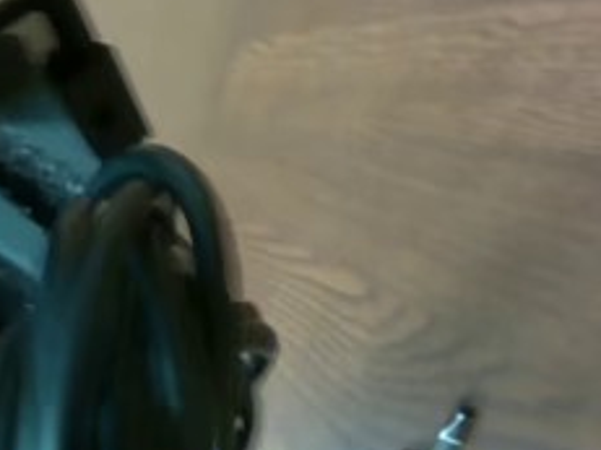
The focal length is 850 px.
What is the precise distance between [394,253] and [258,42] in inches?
16.29

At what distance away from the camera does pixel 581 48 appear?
0.412 m

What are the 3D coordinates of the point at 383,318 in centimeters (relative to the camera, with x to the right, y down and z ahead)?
(4.3, 5.2, 48.8)

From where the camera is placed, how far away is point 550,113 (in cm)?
41.7

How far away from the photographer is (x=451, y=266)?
1.461ft

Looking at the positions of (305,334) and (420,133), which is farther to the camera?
(305,334)

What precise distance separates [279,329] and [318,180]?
0.356ft

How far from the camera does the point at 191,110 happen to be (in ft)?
3.064

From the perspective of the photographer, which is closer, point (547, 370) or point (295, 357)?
point (547, 370)

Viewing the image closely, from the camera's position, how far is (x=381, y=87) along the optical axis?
0.578 m

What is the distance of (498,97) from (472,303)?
4.18 inches

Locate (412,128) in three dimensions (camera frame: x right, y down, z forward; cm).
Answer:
(6.1, -5.5, 52.5)

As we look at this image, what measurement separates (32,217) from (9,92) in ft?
0.092

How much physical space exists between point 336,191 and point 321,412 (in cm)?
15.4

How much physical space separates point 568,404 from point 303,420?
214 millimetres

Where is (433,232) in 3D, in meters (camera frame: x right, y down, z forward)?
(0.066, 0.005, 0.469)

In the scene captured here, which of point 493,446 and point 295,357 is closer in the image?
point 493,446

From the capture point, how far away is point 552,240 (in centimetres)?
38.7

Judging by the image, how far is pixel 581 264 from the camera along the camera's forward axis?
0.367 metres

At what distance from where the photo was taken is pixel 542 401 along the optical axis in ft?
1.180

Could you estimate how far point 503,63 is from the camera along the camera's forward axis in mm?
462

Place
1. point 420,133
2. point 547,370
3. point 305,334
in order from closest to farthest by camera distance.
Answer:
point 547,370 → point 420,133 → point 305,334

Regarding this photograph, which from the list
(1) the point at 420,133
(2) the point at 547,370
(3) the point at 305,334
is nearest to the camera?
(2) the point at 547,370
